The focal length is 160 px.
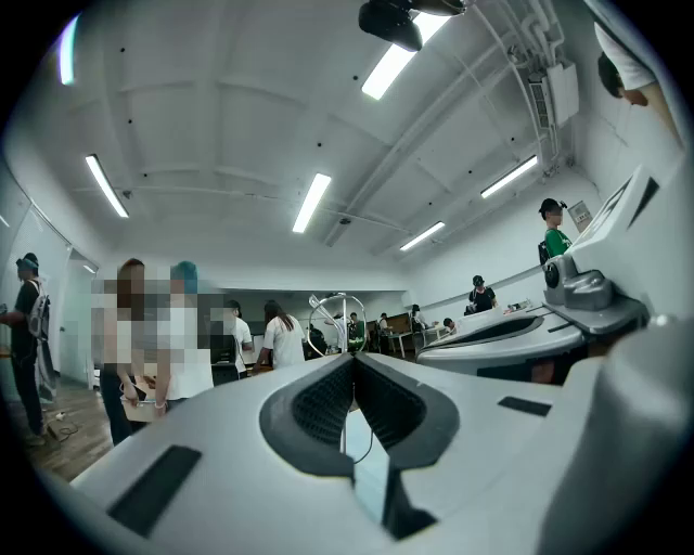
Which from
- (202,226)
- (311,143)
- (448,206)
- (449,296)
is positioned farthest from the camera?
(449,296)

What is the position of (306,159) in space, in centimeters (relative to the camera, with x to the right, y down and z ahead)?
(-71.1, -188.5, 231.1)

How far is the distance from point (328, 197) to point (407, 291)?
3785mm

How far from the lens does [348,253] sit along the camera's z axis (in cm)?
460.3

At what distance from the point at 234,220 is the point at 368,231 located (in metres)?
3.249

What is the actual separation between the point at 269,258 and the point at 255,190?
1472mm

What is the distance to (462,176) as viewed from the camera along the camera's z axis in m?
2.783

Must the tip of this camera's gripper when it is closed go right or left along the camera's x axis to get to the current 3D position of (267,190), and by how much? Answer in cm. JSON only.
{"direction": "left", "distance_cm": 156.1}

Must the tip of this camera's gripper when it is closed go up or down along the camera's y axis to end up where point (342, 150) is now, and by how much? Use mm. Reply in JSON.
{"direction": "up", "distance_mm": 2045}

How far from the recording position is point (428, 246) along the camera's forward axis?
471.4 cm

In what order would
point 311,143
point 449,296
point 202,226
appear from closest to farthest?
point 311,143 → point 202,226 → point 449,296

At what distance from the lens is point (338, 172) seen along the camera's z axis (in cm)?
261.3

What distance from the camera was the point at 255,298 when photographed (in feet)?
20.046

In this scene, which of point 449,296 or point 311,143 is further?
point 449,296

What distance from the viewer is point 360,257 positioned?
4770 millimetres

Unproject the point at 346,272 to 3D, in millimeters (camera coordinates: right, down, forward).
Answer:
(-90, -59, 4369)

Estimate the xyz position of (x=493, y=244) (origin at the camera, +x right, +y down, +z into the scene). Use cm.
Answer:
(358.8, -75.9, 327.1)

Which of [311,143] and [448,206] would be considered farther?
[448,206]

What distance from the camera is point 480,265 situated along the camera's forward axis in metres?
3.531

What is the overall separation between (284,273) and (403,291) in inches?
146.90

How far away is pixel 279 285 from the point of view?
3.354 metres

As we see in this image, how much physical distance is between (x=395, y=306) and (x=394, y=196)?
3.403 metres

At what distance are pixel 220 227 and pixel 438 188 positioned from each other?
193.48 inches

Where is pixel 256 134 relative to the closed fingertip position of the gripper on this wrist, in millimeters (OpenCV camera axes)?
(-1366, -2094, 1643)

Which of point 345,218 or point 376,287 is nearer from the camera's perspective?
point 345,218

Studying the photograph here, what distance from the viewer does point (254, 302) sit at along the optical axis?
6051 mm

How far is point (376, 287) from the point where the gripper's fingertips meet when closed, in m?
4.673
